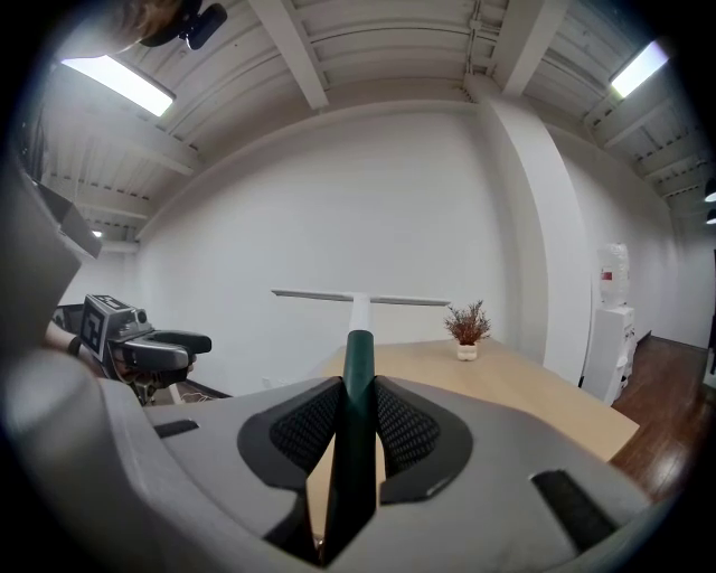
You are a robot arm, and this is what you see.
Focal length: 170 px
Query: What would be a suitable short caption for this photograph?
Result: Gripper holding a green-handled tool indoors
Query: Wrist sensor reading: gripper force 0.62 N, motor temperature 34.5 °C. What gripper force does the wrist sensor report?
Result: The reported gripper force is 0.62 N.
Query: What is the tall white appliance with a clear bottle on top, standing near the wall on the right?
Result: A water dispenser
Query: How far back from the lens is the surface at x=370, y=400 in millimetres? Roughly is fine. Write numbers in words.
Result: ninety-six millimetres
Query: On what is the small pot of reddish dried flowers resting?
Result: The pot of reddish dried flowers is resting on the light wooden table.
